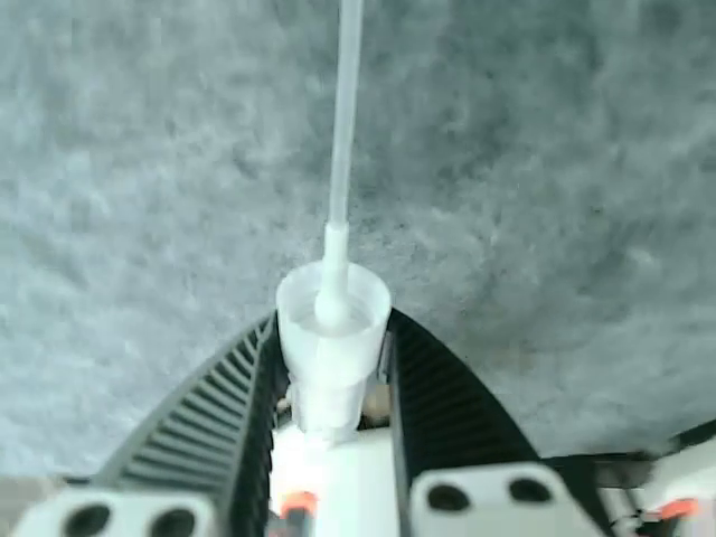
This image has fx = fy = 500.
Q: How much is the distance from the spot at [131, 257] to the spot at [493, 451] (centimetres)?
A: 12.6
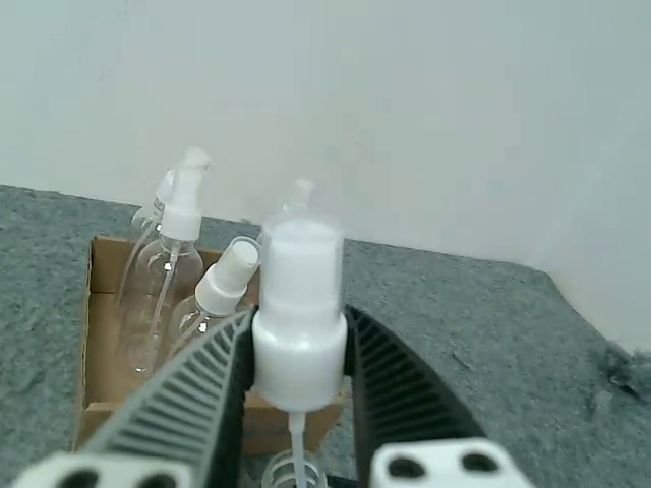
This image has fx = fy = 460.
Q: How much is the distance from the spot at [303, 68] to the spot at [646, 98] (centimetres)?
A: 47.8
